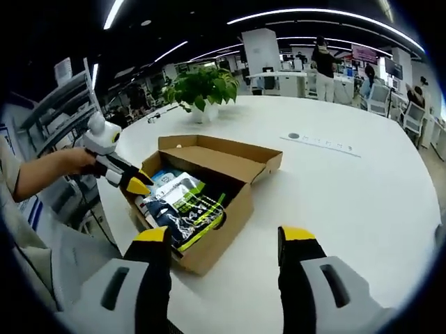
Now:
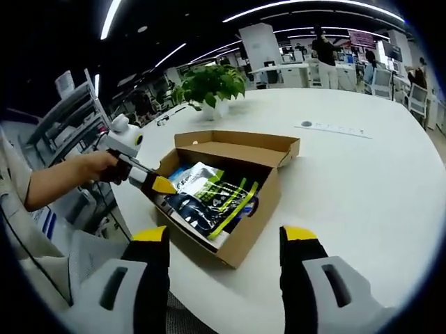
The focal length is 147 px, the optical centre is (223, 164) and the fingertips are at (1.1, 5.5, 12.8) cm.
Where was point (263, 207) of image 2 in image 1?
[232, 221]
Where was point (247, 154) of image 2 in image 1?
[226, 164]
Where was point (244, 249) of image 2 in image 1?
[212, 259]
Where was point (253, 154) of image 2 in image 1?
[231, 164]
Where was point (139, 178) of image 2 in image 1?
[113, 180]
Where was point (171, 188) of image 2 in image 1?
[145, 190]
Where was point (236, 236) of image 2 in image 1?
[201, 247]
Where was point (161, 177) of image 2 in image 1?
[135, 180]
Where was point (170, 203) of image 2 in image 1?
[149, 208]
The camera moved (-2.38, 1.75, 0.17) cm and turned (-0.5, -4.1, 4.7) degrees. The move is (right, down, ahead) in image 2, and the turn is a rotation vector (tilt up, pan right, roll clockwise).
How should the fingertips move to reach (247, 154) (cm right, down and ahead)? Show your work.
In image 1: (226, 164)
Lens distortion: small
With the camera's turn undone = (226, 164) rotated by (0.5, 4.1, -4.7) degrees = (236, 162)
Disparity in x = 236 - 247 = -11 px
Pixels from centre = 236 - 223 = 13 px
Depth = (focal length · move right - pixels from centre · move ahead) / disparity = (147 · (-2.38) - 13 · 0.17) / (-11) = (-349.86 - 2.21) / (-11) = -352.07 / (-11) = 32.0 cm
Right of the camera = (x - centre x) · depth / focal length = (247 - 223) · 32.0 / 147 = 5.2 cm
Down from the camera = (y - centre y) · depth / focal length = (154 - 164) · 32.0 / 147 = -2.2 cm
From the fingertips = (right, down, depth) - fingertips = (5.2, -2.2, 32.0) - (1.1, 5.5, 12.8) = (4.1, -7.7, 19.2) cm
Between the fingers? no
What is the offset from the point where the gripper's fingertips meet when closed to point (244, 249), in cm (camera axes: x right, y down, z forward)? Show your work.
In image 1: (212, 259)
Lens distortion: too large to triangulate
Estimated depth ≈ 19.0 cm
Right of the camera ≈ 3.1 cm
Down from the camera ≈ 12.6 cm
From the fingertips = (right, down, depth) - fingertips = (3.1, 12.6, 19.0) - (1.1, 5.5, 12.8) = (2.0, 7.1, 6.2) cm
Between the fingers? no
